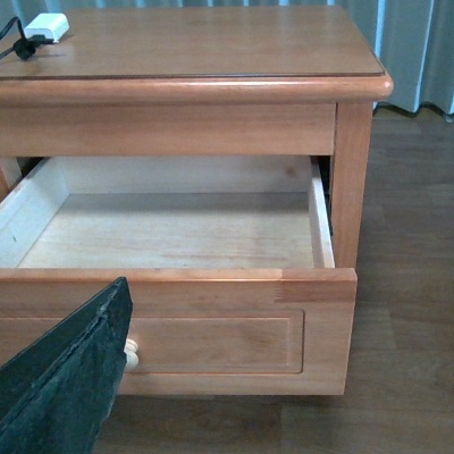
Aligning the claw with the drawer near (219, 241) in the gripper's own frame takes 0.071 metres left and 0.253 metres down.
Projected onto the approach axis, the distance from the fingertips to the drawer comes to 0.354 metres.
